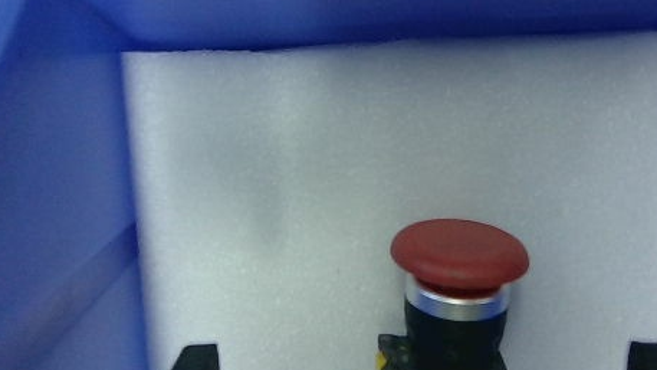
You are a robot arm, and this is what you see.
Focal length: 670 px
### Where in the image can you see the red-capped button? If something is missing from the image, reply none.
(x=459, y=324)

